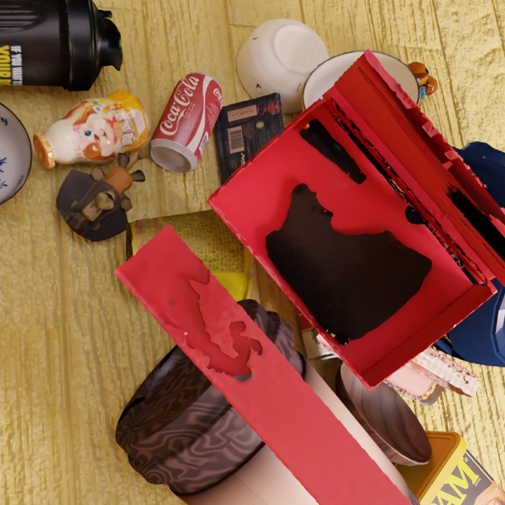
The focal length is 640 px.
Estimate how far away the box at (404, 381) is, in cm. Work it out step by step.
Edges: (311, 328), (476, 392)
Real size ≈ 17.3 cm
Apparent size = √((476 − 311)² + (392 − 328)²) = 177 px
Distance = focal length × real size / apparent size = 640 × 17.3 / 177 = 62.6 cm
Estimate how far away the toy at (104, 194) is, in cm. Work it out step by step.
Edges: (63, 181), (144, 181)
Real size ≈ 7.7 cm
Apparent size = 144 − 63 = 81 px
Distance = focal length × real size / apparent size = 640 × 7.7 / 81 = 60.8 cm
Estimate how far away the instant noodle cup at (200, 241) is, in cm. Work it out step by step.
Edges: (129, 223), (256, 274)
Real size ≈ 12.8 cm
Apparent size = √((256 − 129)² + (274 − 223)²) = 137 px
Distance = focal length × real size / apparent size = 640 × 12.8 / 137 = 59.8 cm
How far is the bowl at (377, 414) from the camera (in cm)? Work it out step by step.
Edges: (343, 363), (425, 464)
Real size ≈ 12.7 cm
Apparent size = √((425 − 343)² + (464 − 363)²) = 130 px
Distance = focal length × real size / apparent size = 640 × 12.7 / 130 = 62.5 cm
